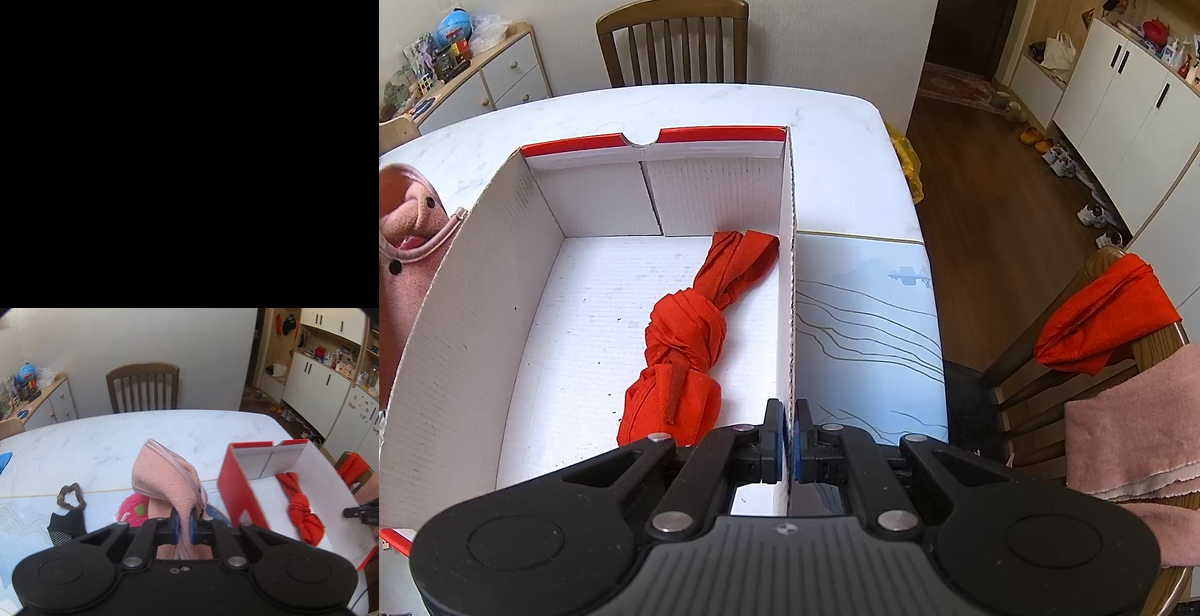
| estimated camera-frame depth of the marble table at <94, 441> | 427mm. |
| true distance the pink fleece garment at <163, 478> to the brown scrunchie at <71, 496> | 279mm. |
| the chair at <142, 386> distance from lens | 1021mm. |
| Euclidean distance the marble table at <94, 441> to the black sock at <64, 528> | 268mm. |
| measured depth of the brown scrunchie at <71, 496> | 305mm. |
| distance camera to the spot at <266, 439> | 476mm. |
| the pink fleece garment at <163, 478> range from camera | 140mm. |
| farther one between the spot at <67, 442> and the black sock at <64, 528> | The spot at <67, 442>. |
